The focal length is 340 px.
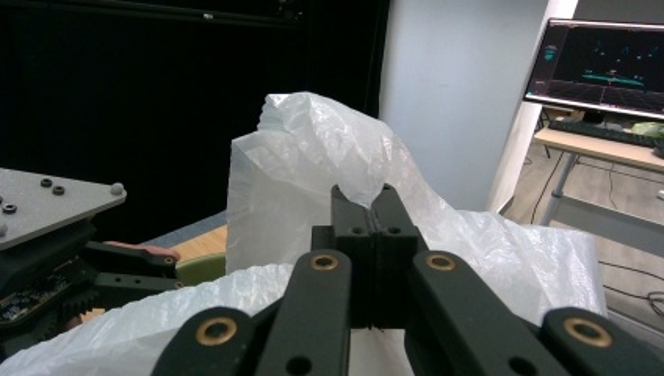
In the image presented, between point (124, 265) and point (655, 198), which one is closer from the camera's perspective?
point (124, 265)

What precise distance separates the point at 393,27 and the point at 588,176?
2.436m

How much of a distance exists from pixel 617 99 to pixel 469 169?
2.200ft

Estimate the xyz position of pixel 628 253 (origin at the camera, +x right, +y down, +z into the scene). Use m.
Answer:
(1.714, 0.369, 1.938)

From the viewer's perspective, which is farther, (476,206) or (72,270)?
(476,206)

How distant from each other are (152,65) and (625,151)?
172.7cm

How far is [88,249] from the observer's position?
0.655 feet

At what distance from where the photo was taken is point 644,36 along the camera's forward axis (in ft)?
4.409

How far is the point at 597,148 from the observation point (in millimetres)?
1260

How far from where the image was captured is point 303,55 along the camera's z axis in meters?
1.634

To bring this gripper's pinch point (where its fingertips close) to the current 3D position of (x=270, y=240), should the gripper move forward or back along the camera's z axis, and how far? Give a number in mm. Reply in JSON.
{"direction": "forward", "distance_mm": 41}

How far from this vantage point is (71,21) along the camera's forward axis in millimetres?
971

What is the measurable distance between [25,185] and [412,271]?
17.4 centimetres

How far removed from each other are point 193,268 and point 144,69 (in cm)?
107.7

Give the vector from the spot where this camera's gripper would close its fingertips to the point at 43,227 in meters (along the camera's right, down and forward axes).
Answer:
(-0.126, 0.008, 0.025)

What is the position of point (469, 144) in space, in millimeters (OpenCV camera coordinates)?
(719, -227, 1759)

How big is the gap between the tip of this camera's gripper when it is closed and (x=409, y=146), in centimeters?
191.2

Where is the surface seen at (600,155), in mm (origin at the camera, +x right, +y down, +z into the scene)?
(976, -119, 1218)

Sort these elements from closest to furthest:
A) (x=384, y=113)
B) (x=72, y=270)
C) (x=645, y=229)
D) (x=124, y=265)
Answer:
(x=72, y=270) → (x=124, y=265) → (x=645, y=229) → (x=384, y=113)

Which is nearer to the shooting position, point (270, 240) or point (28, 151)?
point (270, 240)

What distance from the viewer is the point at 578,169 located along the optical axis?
10.280ft

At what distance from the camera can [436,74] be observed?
1741mm

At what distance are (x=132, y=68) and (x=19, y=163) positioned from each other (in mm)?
441

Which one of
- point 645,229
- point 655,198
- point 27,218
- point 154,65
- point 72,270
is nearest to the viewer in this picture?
point 27,218

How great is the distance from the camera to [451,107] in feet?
5.742

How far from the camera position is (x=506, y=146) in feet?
5.554

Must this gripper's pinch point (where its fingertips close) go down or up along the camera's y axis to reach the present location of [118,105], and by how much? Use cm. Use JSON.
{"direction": "up", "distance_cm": 29.0}
